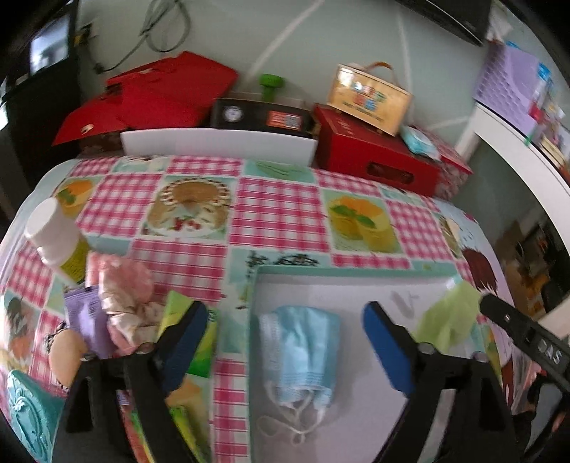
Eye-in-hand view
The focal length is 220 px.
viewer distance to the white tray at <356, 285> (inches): 9
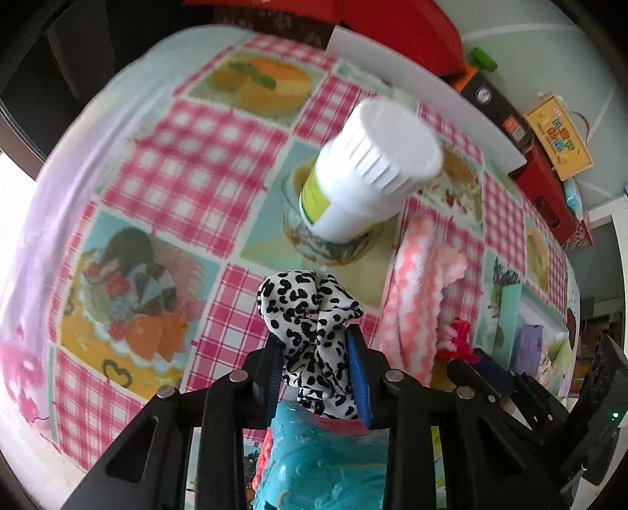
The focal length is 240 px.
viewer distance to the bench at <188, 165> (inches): 6
